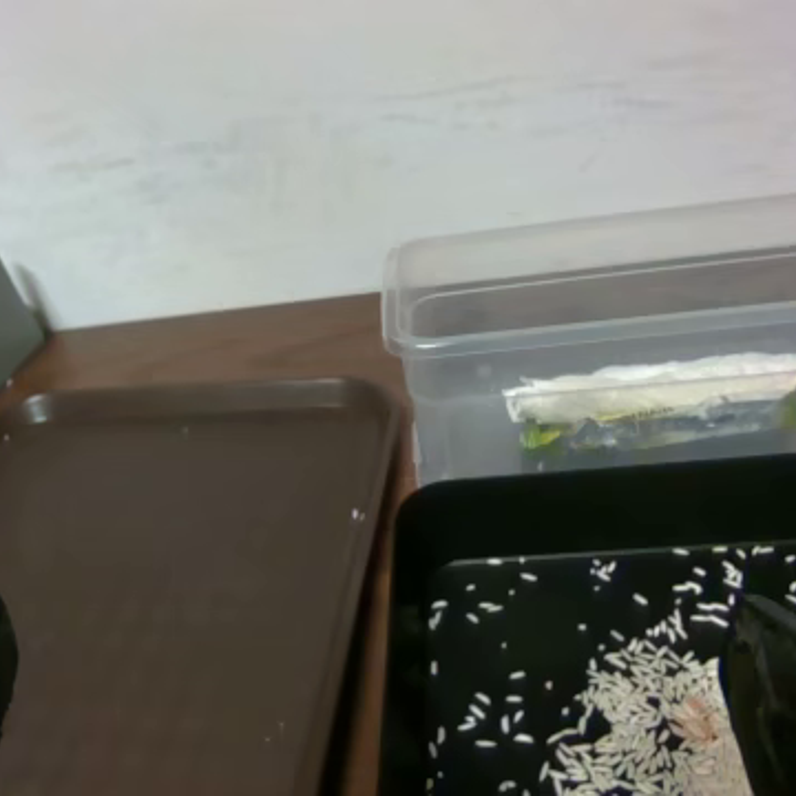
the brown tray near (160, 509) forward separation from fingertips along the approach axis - 26.8 cm
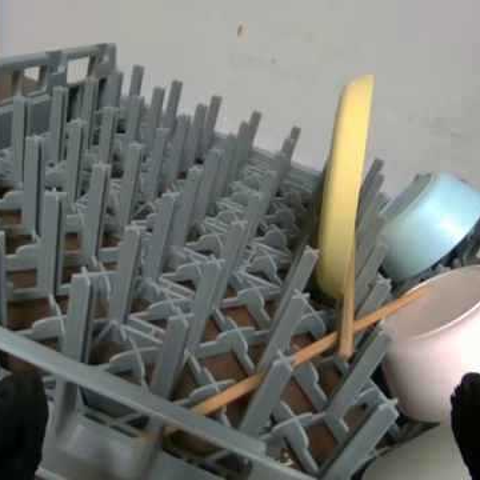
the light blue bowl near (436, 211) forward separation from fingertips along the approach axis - 28.0 cm
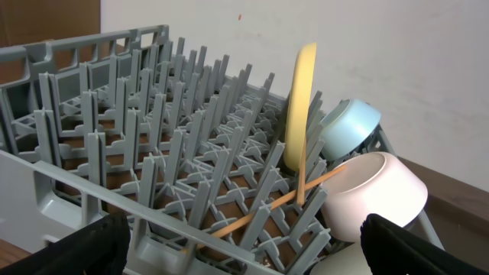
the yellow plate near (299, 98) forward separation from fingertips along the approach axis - 19.4 cm
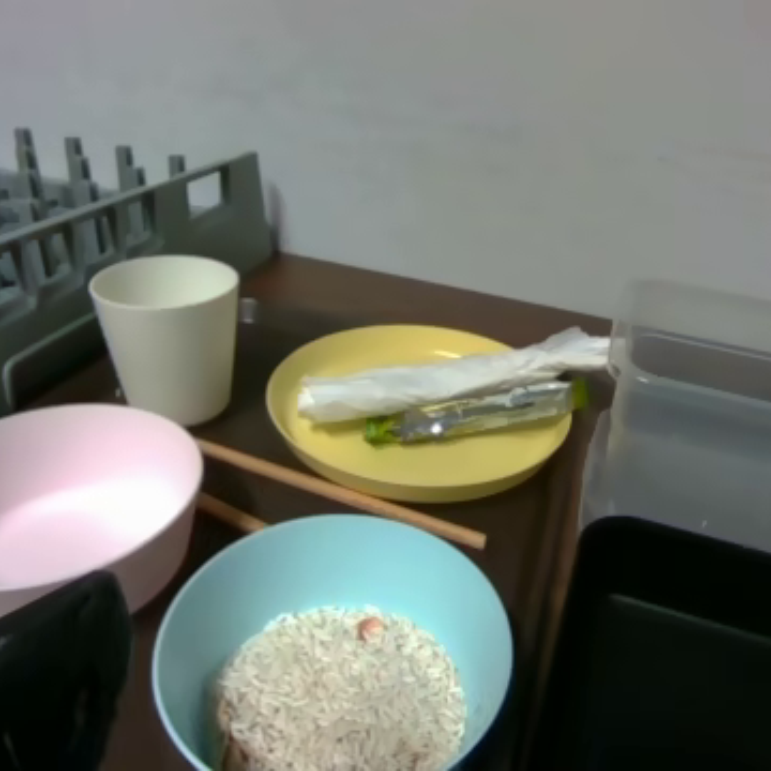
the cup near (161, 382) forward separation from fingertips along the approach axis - 27.8 cm
